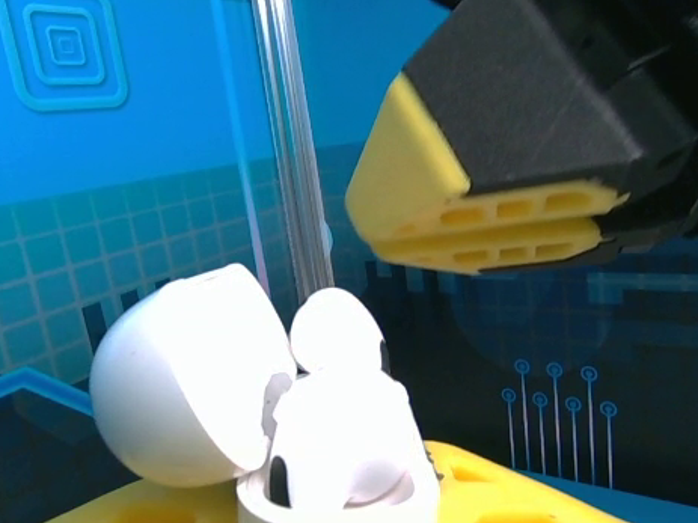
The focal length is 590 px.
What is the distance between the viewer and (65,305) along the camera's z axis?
1.742 ft

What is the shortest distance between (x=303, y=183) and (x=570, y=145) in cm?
65.4

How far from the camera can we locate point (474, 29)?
0.440 feet

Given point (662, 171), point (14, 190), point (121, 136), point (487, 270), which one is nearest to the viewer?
point (662, 171)

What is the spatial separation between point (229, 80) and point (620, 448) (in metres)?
0.61

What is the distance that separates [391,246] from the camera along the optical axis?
6.35 inches

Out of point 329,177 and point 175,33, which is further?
point 329,177

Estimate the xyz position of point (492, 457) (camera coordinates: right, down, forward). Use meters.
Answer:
(0.178, 0.245, 0.735)

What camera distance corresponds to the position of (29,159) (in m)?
0.50

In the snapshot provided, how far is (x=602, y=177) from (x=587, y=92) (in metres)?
0.02

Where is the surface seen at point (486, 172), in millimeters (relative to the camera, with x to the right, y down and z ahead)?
(29, -19, 125)

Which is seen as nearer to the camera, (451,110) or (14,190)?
(451,110)

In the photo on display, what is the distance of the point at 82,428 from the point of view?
21.35 inches

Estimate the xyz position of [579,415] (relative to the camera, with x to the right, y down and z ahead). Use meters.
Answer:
(0.256, 0.171, 0.658)

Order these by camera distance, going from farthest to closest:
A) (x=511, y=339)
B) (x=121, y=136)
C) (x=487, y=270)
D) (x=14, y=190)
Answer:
(x=511, y=339)
(x=121, y=136)
(x=14, y=190)
(x=487, y=270)

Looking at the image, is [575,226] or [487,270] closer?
[575,226]

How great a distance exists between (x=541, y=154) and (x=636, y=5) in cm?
4.2

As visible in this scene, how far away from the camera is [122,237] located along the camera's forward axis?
1.903ft

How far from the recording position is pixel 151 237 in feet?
2.00

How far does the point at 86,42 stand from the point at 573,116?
0.55 meters

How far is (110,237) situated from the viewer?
1.867ft

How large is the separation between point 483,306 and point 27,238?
0.48m

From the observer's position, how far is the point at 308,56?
736 mm
